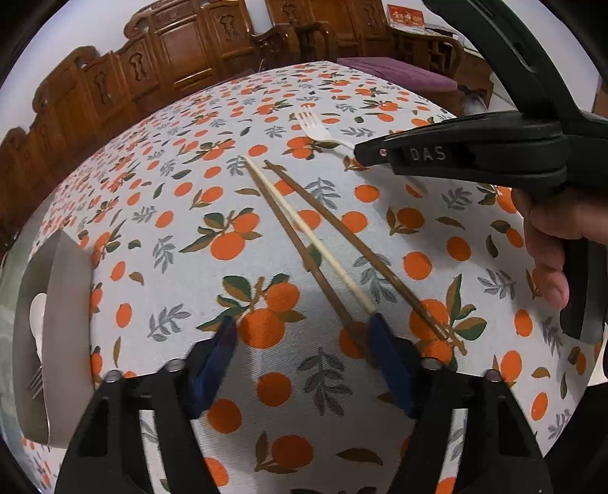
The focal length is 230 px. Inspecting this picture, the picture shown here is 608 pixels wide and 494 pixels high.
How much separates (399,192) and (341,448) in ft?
0.600

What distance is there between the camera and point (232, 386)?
11.3 cm

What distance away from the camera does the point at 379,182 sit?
18.2cm

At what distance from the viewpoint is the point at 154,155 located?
0.897ft

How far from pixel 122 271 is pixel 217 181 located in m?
0.125

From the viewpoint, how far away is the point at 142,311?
5.62 inches

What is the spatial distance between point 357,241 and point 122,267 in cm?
20.4

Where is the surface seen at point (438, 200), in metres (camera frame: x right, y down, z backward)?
(0.112, -0.049, -0.167)

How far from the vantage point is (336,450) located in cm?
8.9

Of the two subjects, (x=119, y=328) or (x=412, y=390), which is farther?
(x=119, y=328)

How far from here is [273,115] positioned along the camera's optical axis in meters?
0.274

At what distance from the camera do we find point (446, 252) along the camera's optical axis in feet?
0.464

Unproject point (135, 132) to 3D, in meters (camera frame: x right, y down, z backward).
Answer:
(-0.389, -0.291, -0.377)

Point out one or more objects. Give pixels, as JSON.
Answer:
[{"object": "grey metal utensil holder", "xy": [57, 323]}]

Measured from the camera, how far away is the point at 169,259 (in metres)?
0.165

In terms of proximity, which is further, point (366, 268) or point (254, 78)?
point (254, 78)

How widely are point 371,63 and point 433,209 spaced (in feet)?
3.341

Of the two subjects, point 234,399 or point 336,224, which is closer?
point 234,399
